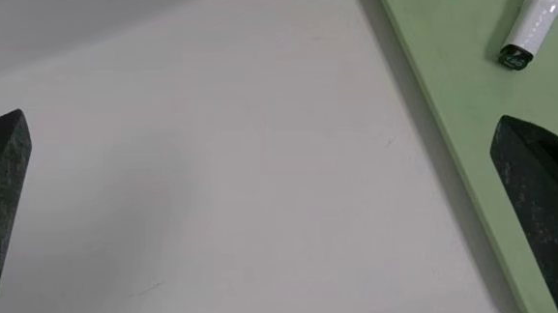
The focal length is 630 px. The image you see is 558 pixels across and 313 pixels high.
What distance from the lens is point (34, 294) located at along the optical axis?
0.277 meters

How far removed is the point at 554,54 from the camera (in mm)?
304

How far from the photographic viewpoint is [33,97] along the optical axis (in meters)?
0.296

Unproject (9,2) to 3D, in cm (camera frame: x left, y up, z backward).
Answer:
(13.8, 7.9, -30.6)

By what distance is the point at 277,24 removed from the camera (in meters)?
0.307

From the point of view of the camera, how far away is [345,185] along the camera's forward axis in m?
0.291

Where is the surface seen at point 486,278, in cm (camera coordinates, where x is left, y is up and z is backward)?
(-9.0, -5.4, -28.5)

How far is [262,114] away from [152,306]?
0.103m

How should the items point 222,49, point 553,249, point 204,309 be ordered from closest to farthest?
point 553,249 < point 204,309 < point 222,49

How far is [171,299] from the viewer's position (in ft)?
0.914

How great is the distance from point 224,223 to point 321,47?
97 millimetres

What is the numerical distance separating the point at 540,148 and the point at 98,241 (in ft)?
0.714

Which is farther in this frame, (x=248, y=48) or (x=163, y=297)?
(x=248, y=48)

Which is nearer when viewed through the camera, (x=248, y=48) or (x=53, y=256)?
(x=53, y=256)

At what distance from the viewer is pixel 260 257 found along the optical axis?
0.284m

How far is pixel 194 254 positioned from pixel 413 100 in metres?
0.125

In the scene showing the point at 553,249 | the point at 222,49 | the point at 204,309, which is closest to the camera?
the point at 553,249

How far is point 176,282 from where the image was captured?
0.280m

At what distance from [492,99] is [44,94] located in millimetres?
214

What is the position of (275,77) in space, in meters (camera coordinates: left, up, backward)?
(0.003, 0.038, -0.301)

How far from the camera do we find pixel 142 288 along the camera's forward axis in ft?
0.916

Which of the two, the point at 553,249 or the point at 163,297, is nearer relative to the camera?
the point at 553,249

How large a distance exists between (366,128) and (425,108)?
2.9 centimetres
